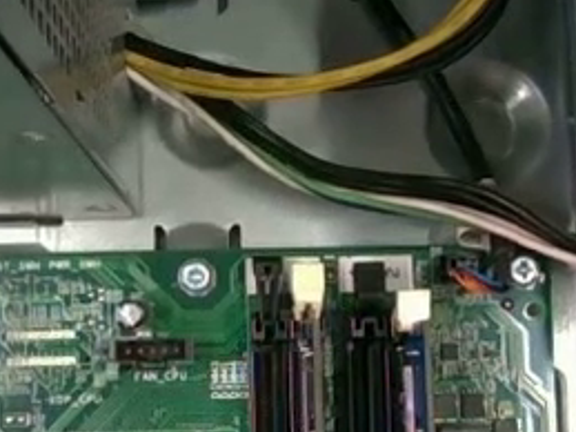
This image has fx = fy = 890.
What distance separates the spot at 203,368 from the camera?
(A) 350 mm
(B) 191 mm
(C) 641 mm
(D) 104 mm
B
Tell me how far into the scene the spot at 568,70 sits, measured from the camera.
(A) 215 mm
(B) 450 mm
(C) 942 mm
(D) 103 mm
A
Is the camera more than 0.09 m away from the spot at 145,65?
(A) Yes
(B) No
A
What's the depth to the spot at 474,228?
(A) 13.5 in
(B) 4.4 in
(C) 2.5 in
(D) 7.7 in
D
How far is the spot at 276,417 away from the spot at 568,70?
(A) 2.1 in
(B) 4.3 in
B
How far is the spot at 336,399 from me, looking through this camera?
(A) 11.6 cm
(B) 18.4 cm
B
